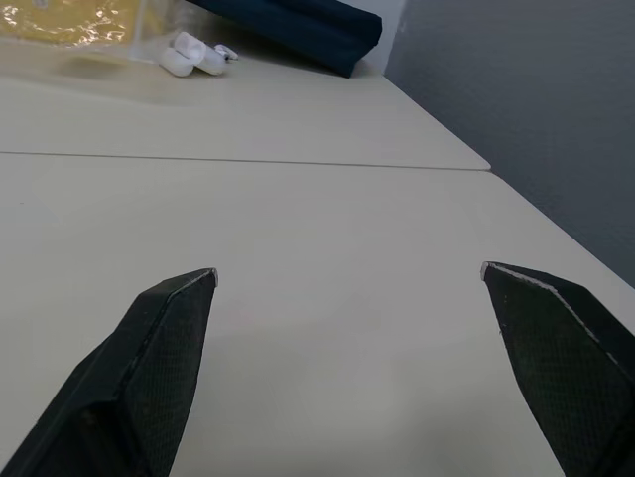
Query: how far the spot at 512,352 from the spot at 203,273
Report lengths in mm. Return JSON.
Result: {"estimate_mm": 75}
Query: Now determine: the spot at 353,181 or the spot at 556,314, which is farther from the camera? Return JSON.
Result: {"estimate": "spot at 353,181"}
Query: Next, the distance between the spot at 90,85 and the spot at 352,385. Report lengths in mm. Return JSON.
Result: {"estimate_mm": 300}
